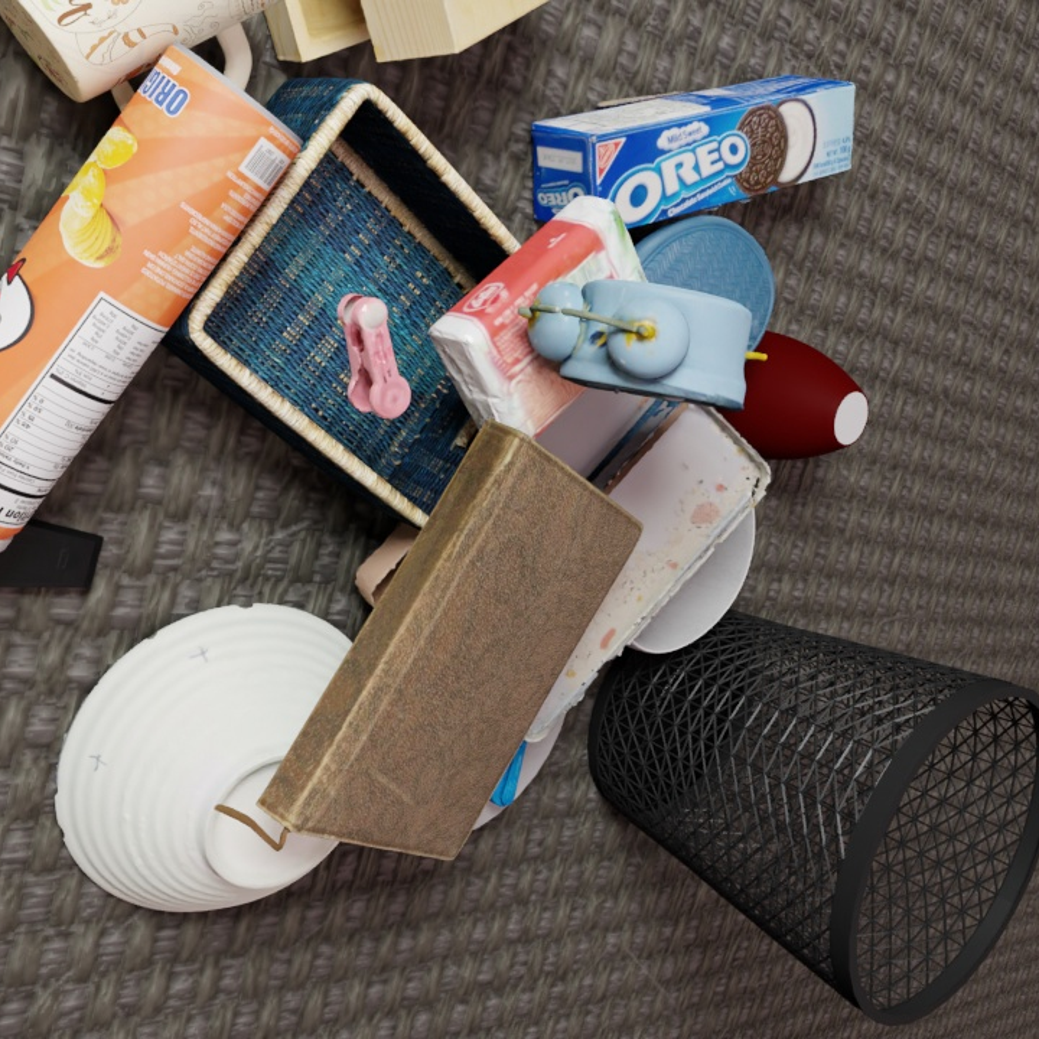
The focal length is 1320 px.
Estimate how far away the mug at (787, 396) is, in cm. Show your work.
Endpoints: (746, 364), (862, 434)
Actual size ~ 9.2 cm
Size in pixels = sqrt((862 - 746)**2 + (434 - 364)**2) = 135 px
Depth = focal length * actual size / size in pixels = 1320 * 9.2 / 135 = 90.0 cm
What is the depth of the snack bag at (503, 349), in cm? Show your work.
Endpoints: (462, 400), (633, 245)
Actual size ~ 11.5 cm
Size in pixels = sqrt((633 - 462)**2 + (400 - 245)**2) = 231 px
Depth = focal length * actual size / size in pixels = 1320 * 11.5 / 231 = 65.7 cm
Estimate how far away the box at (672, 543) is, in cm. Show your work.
Endpoints: (769, 472), (523, 739)
Actual size ~ 20.4 cm
Size in pixels = sqrt((769 - 523)**2 + (739 - 472)**2) = 363 px
Depth = focal length * actual size / size in pixels = 1320 * 20.4 / 363 = 74.2 cm
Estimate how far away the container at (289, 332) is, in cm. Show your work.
Endpoints: (417, 126), (283, 438)
Actual size ~ 16.7 cm
Size in pixels = sqrt((417 - 283)**2 + (438 - 126)**2) = 340 px
Depth = focal length * actual size / size in pixels = 1320 * 16.7 / 340 = 64.8 cm
